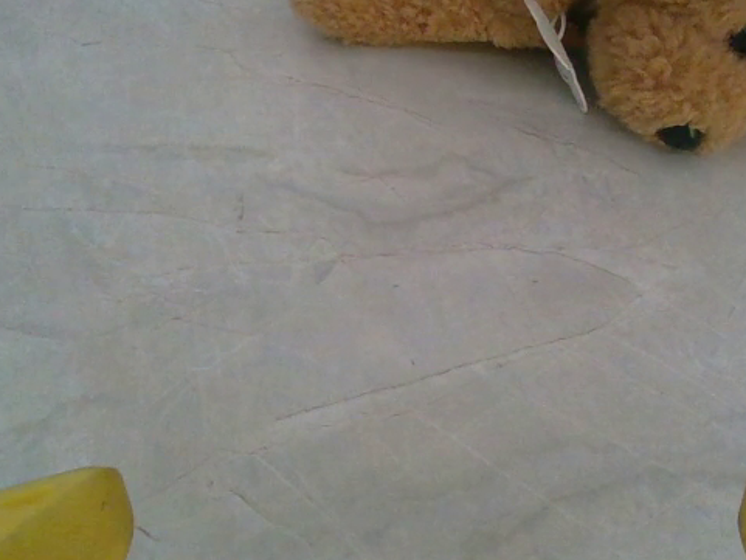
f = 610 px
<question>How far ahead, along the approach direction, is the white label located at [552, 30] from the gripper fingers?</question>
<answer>0.17m</answer>
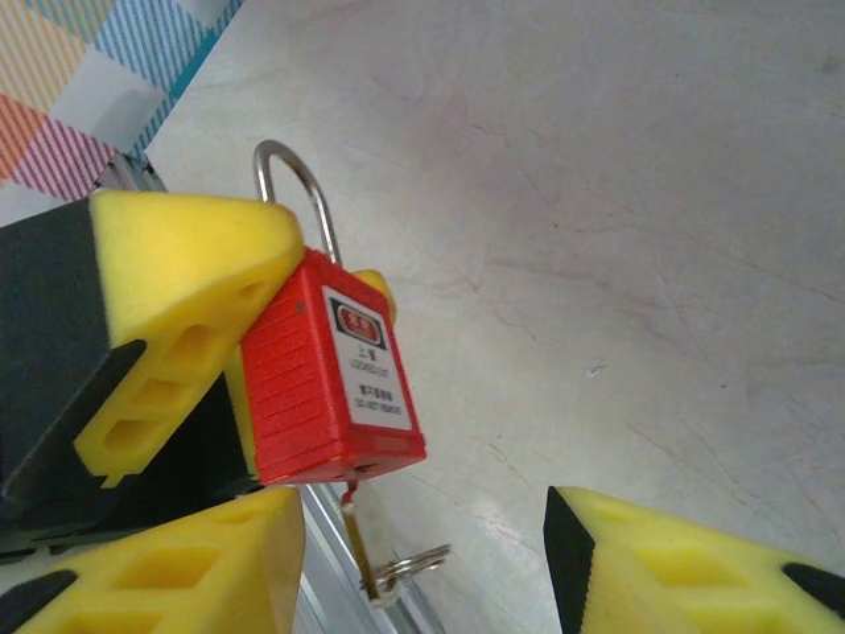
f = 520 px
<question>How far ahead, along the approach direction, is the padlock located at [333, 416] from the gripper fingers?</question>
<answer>0.01m</answer>
